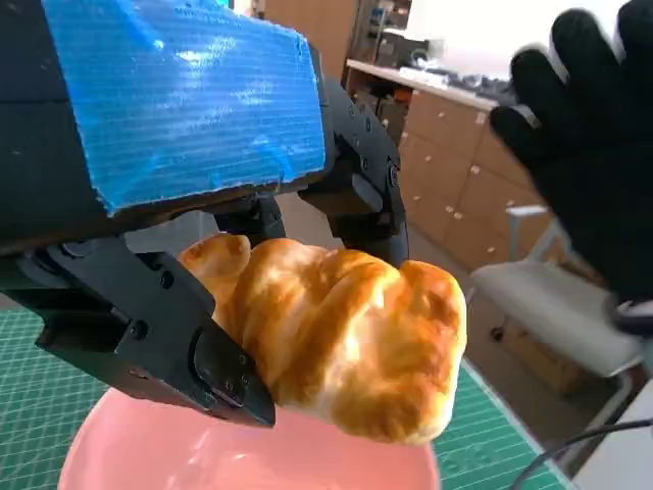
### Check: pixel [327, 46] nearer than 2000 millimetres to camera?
No

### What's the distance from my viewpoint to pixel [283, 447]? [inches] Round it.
11

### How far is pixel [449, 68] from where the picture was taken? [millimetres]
2731

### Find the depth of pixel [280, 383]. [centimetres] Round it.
11

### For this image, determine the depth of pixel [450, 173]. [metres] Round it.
2.22

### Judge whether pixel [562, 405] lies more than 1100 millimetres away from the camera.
Yes

